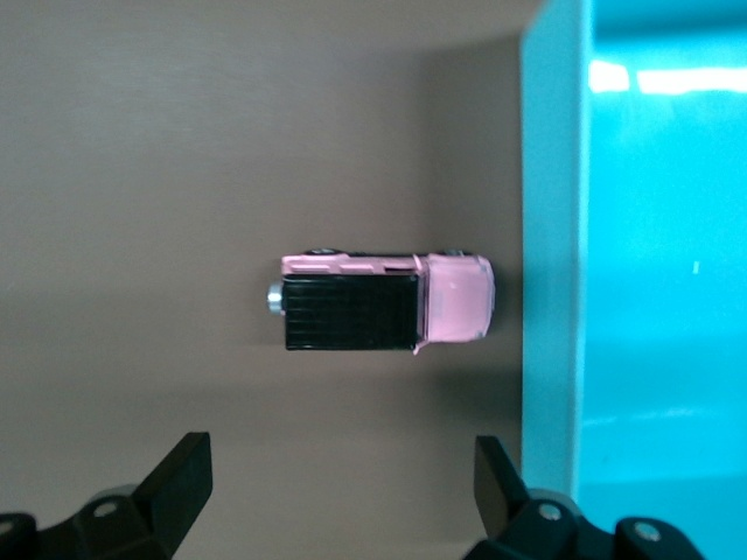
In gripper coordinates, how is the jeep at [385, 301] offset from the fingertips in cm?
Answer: 1.7 right, 4.1 up, 7.9 forward
